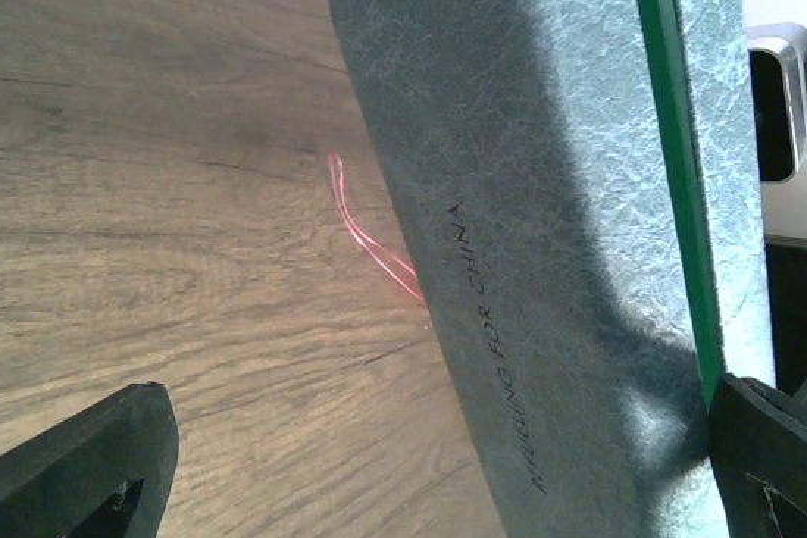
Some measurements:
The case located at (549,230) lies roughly 0.036 m from the fingertips.
